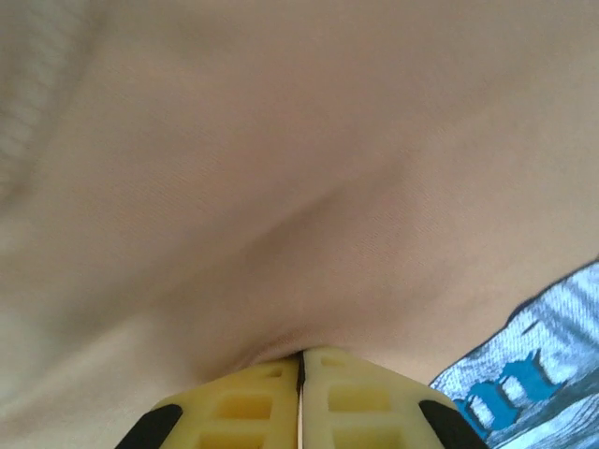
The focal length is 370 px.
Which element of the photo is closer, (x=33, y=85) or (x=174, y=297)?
(x=33, y=85)

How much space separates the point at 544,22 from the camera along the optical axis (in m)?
0.07

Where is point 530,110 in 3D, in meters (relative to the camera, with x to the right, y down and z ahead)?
(0.046, -0.023, 0.072)

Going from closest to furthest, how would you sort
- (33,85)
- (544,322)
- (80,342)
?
(33,85)
(80,342)
(544,322)

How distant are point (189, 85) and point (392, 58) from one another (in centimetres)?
3.5

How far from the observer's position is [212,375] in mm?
83

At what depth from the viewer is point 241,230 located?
75mm

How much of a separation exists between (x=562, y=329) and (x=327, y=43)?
0.10 meters

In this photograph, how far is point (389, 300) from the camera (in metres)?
0.09

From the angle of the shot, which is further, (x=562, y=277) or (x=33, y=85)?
(x=562, y=277)

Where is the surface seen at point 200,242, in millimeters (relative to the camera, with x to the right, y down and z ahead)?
(-19, 3, 74)

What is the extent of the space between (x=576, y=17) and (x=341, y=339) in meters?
0.08

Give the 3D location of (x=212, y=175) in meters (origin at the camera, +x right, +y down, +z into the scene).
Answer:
(-0.015, -0.009, 0.069)

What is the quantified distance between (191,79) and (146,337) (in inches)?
2.16

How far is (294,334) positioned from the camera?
82 millimetres

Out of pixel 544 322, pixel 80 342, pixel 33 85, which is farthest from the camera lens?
pixel 544 322

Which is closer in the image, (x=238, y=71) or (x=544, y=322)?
(x=238, y=71)

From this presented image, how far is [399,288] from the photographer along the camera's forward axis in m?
0.08

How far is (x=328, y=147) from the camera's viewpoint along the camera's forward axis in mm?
70

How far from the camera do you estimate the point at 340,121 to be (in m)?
0.07

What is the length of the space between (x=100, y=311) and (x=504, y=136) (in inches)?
3.55

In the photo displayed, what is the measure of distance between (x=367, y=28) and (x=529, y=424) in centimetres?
13.0

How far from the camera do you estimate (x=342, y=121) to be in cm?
6.8
